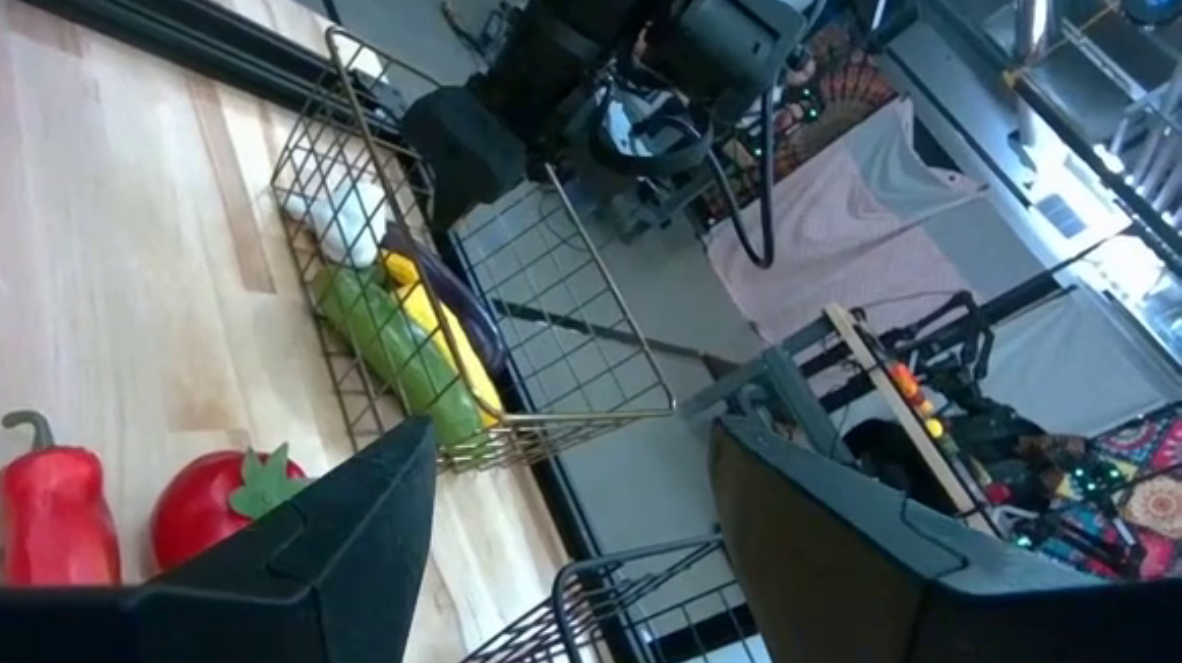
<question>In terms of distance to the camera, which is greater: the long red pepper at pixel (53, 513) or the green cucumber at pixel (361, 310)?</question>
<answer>The green cucumber.</answer>
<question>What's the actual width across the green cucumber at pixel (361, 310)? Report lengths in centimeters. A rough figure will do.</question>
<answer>4 cm.</answer>
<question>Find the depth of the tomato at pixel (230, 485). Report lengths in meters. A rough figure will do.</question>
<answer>0.26 m.</answer>
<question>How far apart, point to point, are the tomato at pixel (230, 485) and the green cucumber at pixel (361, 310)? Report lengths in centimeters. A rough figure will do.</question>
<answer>18 cm.</answer>
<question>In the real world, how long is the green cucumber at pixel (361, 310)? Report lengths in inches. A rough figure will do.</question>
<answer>6 in.</answer>
